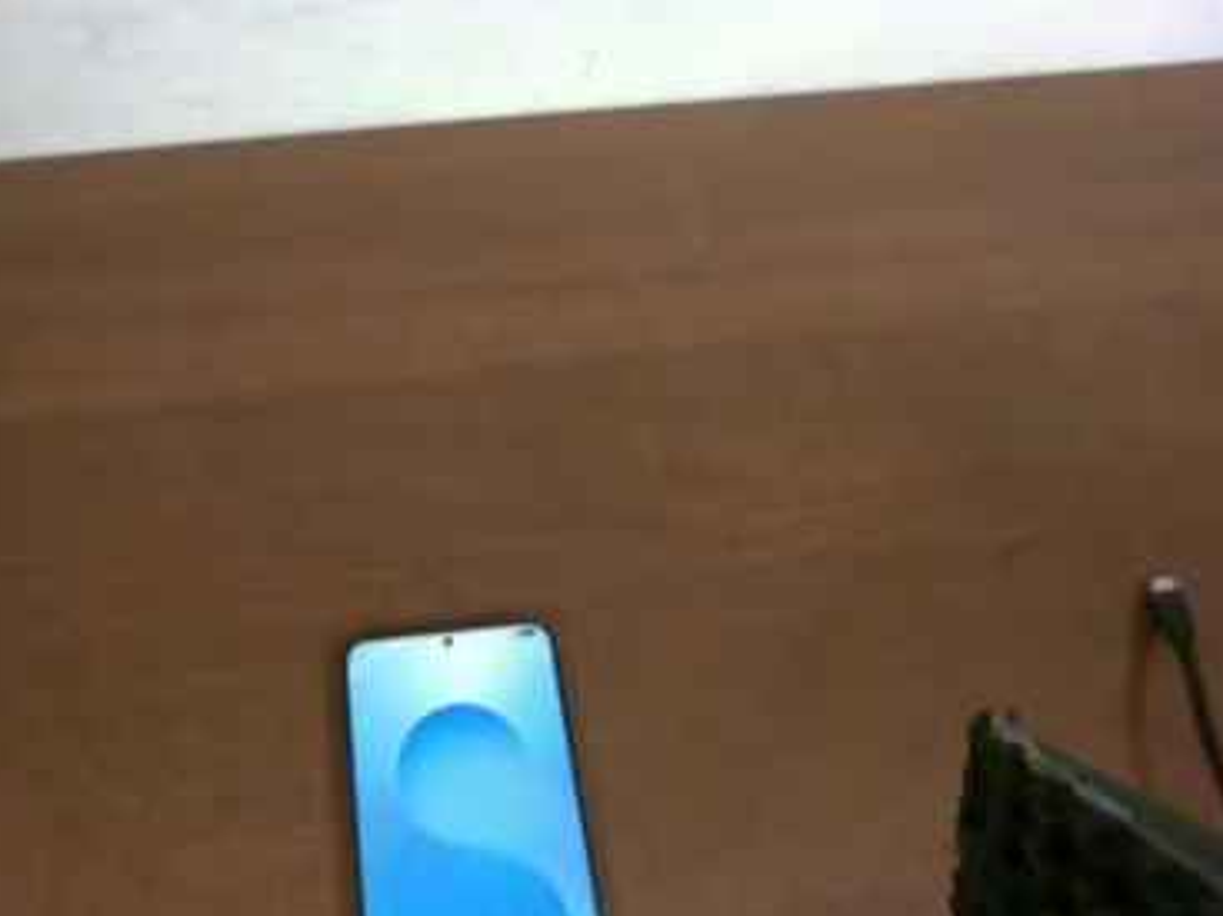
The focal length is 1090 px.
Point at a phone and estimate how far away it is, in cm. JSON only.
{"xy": [464, 777], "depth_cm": 36.1}
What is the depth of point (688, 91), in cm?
54.5
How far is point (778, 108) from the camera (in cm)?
54.9
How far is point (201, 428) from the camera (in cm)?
43.9
